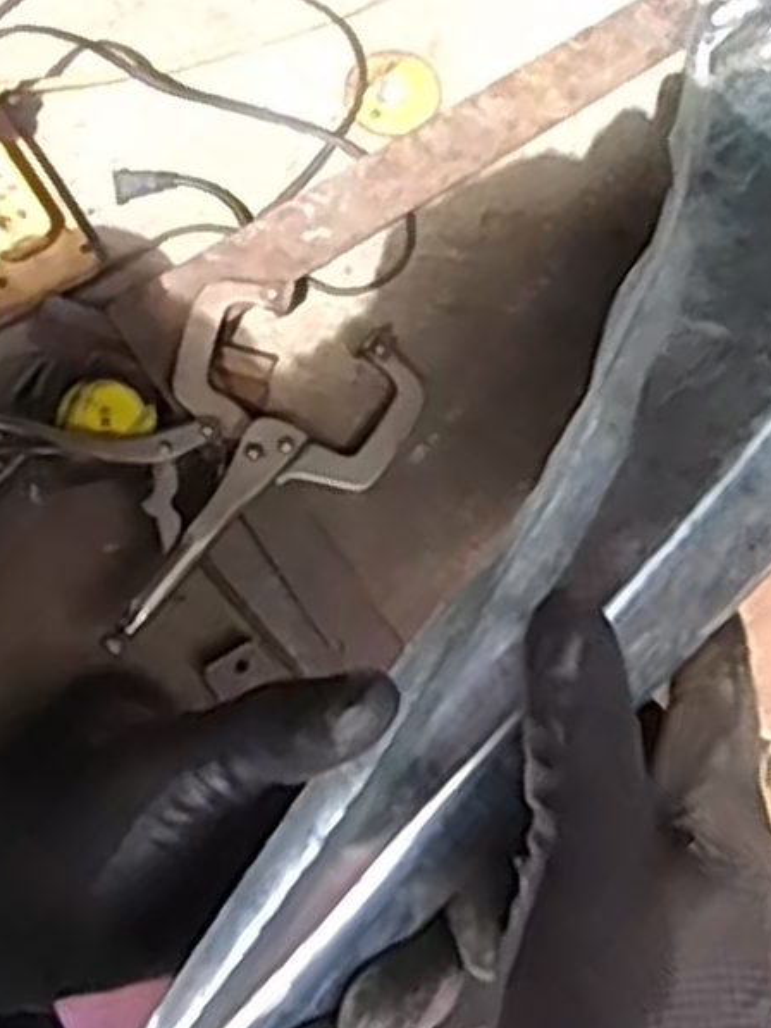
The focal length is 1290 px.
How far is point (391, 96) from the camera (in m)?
0.914
